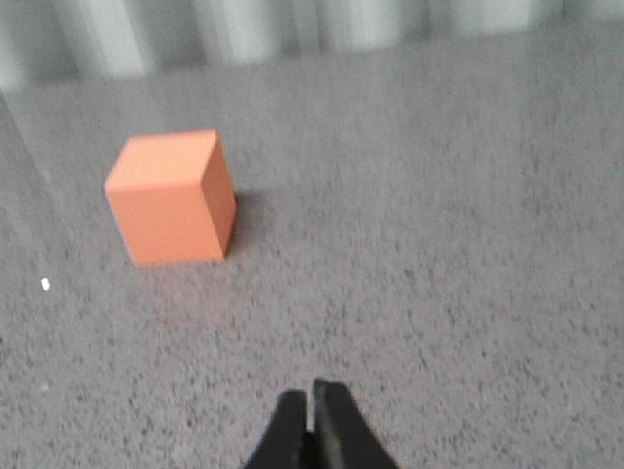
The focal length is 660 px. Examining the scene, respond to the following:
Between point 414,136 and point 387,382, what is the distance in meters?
0.246

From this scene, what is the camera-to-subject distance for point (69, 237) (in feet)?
1.540

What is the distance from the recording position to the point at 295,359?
0.352 metres

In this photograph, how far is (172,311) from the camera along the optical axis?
39.5 cm

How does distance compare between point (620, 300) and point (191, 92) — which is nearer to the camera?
point (620, 300)

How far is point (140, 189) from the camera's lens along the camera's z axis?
0.395m

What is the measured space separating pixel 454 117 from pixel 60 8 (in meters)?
0.428

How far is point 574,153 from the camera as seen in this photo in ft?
1.559

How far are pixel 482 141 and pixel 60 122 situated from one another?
381 mm

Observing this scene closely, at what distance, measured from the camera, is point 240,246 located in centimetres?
43.9

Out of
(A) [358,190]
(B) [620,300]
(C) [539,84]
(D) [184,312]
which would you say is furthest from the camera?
(C) [539,84]

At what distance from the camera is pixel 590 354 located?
13.09 inches

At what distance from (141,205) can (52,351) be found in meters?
0.099

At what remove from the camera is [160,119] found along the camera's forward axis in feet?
1.971

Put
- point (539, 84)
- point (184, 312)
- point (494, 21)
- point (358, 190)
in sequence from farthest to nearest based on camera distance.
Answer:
1. point (494, 21)
2. point (539, 84)
3. point (358, 190)
4. point (184, 312)

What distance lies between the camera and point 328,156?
514mm

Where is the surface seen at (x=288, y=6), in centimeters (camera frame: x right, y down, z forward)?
(-2.3, -22.8, 67.8)

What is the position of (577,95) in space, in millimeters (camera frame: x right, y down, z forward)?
(211, -110, 540)

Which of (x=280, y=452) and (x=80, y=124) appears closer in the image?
(x=280, y=452)

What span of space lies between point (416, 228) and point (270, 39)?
0.339 metres

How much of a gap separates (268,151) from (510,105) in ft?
0.648

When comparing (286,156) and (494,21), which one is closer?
(286,156)

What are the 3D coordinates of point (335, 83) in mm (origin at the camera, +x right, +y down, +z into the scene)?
(21, -138, 618)
